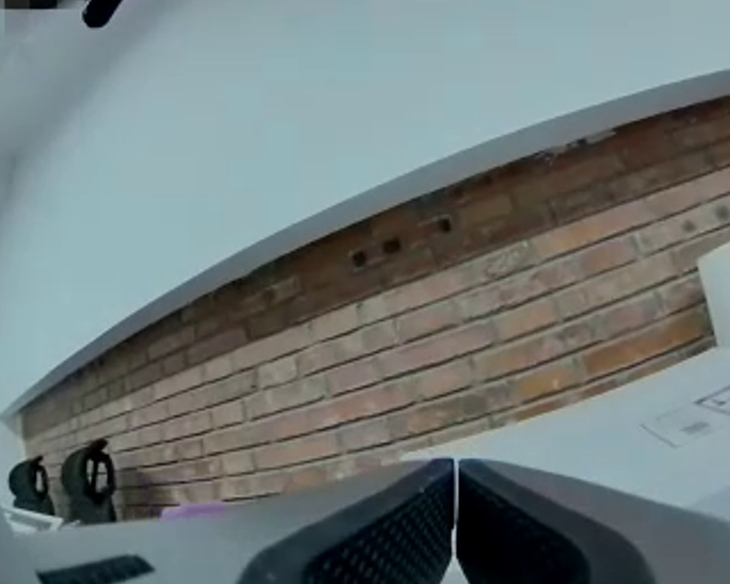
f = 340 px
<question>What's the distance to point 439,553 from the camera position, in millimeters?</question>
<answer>approx. 89mm</answer>
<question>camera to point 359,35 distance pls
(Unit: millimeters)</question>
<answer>approx. 687mm</answer>
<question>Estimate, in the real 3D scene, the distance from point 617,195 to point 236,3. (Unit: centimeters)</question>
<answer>approx. 128.1cm</answer>
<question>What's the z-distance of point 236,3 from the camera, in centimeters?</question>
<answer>approx. 96.5cm</answer>
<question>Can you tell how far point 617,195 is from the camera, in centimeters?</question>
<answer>approx. 52.5cm</answer>
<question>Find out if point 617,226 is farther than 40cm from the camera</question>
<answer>yes</answer>
